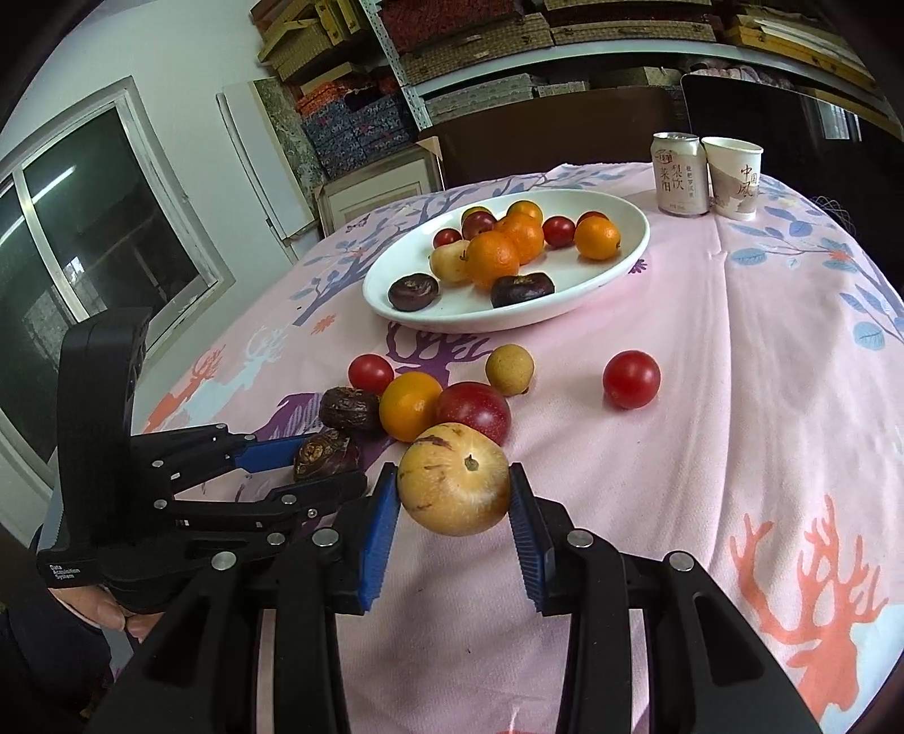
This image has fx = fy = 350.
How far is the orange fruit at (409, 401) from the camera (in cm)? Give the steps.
Physical span: about 3.9 cm
Edge pixels: (401, 440), (416, 371)
Span in the image = sqrt((416 - 401)^2 + (440 - 371)^2) = 71 px
Depth = focal length * physical span / span in the image = 350 * 3.9 / 71 = 19.2 cm
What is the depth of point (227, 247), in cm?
110.1
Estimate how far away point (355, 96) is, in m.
1.094
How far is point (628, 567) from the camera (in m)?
0.068
